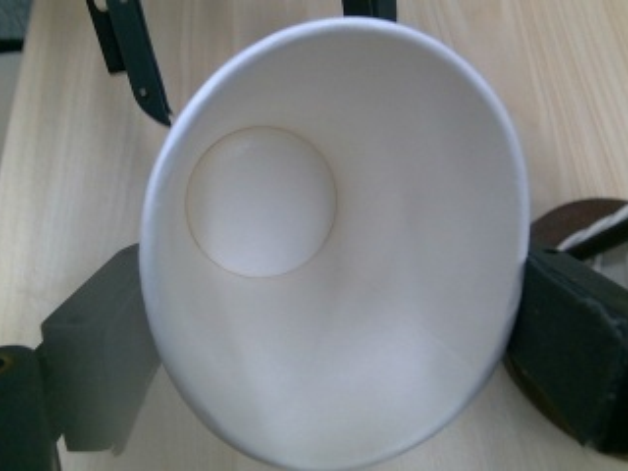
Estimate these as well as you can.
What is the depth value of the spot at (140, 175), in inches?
Around 8 inches
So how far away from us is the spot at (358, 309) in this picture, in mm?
Around 113 millimeters
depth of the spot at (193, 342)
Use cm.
Around 8 centimeters
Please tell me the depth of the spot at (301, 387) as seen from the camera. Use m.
Around 0.09 meters
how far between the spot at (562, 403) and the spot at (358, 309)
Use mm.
Around 50 millimeters
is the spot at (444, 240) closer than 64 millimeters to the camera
Nope
